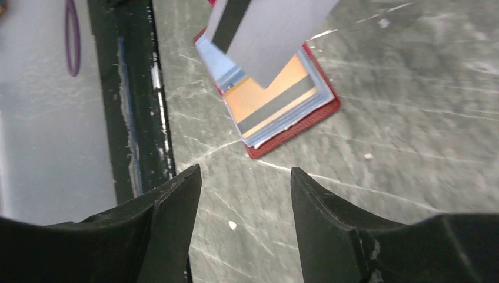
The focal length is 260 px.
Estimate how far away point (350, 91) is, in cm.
22.4
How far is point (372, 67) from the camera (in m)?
0.215
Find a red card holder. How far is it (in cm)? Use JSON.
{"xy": [321, 113], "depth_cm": 23.0}
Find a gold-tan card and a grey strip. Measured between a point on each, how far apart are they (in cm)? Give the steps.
Gold-tan card: pixel (257, 104), depth ≈ 25.1 cm
Grey strip: pixel (305, 85), depth ≈ 22.8 cm
Difference in the image plane ≈ 4.5 cm
Depth difference = 25.1 − 22.8 = 2.3 cm
Total distance = √(difference in the image plane² + depth difference²) = √(4.5² + 2.3²) = 5.1 cm
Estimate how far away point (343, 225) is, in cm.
6.5
